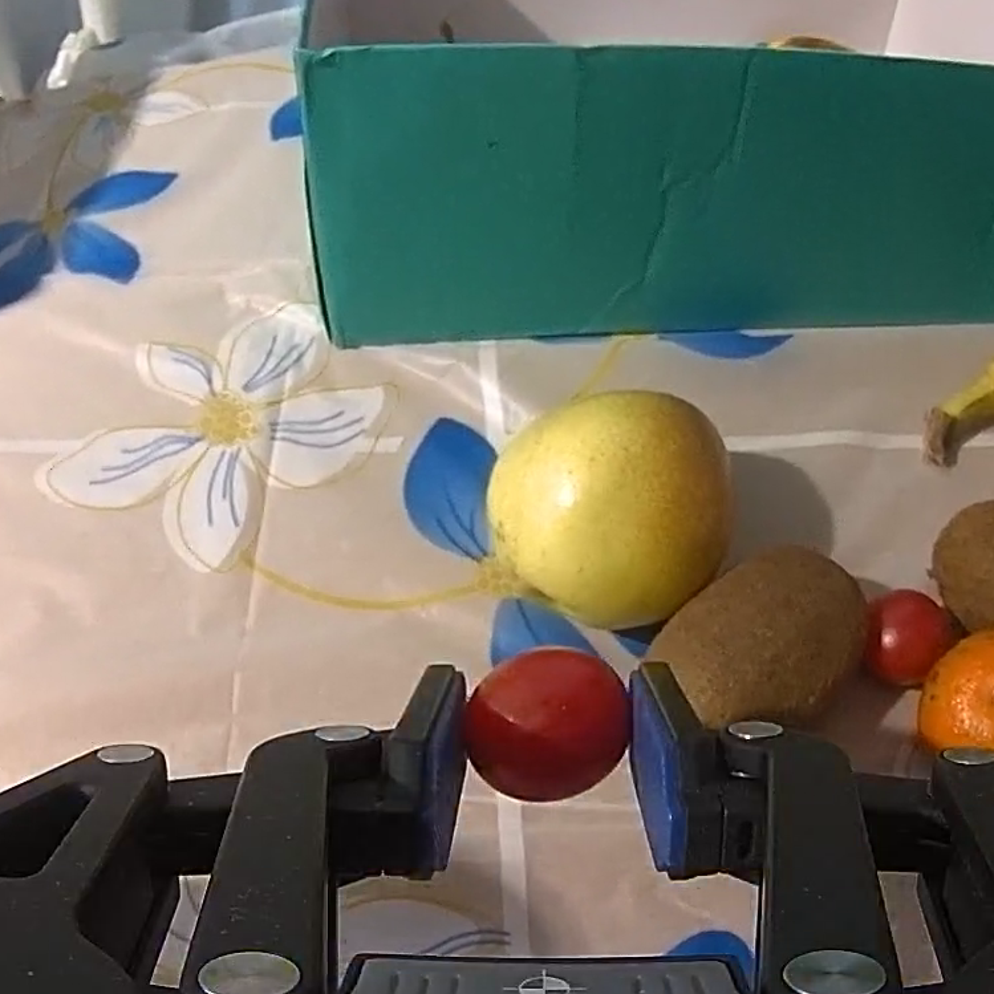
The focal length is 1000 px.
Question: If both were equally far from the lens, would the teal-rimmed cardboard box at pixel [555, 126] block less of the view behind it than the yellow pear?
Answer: no

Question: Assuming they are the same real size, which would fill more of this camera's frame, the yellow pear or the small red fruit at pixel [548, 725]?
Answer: the small red fruit

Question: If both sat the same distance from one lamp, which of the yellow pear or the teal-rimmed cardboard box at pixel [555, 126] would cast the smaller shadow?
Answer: the yellow pear

